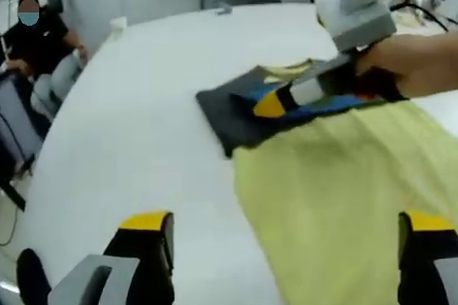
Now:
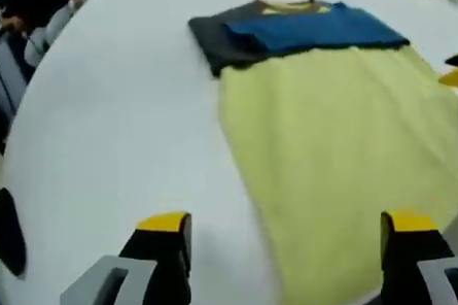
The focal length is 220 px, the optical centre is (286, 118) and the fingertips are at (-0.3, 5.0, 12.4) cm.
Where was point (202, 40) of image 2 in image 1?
[211, 117]
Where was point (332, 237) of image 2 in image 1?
[346, 287]
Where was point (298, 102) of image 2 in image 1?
[307, 175]
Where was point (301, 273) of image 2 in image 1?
out of view
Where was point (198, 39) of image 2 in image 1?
[207, 116]
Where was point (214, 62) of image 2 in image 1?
[225, 141]
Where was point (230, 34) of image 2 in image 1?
[236, 108]
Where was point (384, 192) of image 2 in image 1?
[389, 243]
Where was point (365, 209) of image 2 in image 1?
[374, 258]
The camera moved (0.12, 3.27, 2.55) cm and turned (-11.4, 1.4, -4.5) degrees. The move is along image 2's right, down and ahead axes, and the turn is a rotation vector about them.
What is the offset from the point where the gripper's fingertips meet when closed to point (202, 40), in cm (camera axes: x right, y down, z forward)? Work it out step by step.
In image 1: (211, 117)
Lens distortion: too large to triangulate
Depth by eye ≈ 26.3 cm
Right of the camera ≈ -11.2 cm
Down from the camera ≈ -10.3 cm
From the fingertips = (right, down, depth) - fingertips = (-11.2, -10.3, 26.3) - (-0.3, 5.0, 12.4) = (-10.9, -15.3, 13.9) cm
Is that point where the fingertips would close? no
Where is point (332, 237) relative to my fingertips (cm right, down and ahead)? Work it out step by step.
In image 1: (346, 287)
Lens distortion: too large to triangulate
Depth by eye ≈ 14.2 cm
Right of the camera ≈ 3.4 cm
Down from the camera ≈ 8.7 cm
From the fingertips = (right, down, depth) - fingertips = (3.4, 8.7, 14.2) - (-0.3, 5.0, 12.4) = (3.7, 3.7, 1.8) cm
Is that point where the fingertips would close? no
